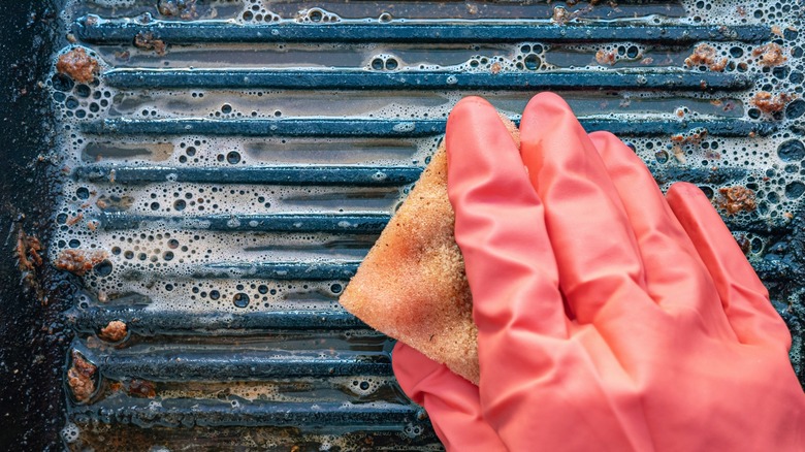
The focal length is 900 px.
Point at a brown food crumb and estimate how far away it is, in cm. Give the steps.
Pixel: (78, 260)
Edge pixels: (54, 264), (105, 257)
Apparent span = sqrt((105 - 54)**2 + (264 - 257)**2) = 51 px
Real span ~ 1.7 cm
Depth = focal length * real span / apparent span = 900 * 1.7 / 51 = 30.0 cm
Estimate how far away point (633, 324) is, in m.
0.227
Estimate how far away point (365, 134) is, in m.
0.292
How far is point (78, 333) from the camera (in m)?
0.295
